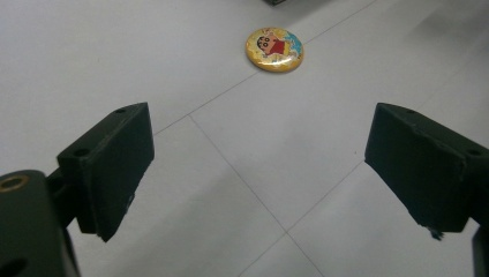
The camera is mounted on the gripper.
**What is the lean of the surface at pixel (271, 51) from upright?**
86°

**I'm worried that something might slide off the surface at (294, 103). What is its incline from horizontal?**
0°

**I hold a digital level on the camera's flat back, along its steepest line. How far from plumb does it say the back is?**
62°

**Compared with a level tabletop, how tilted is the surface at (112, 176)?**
85°

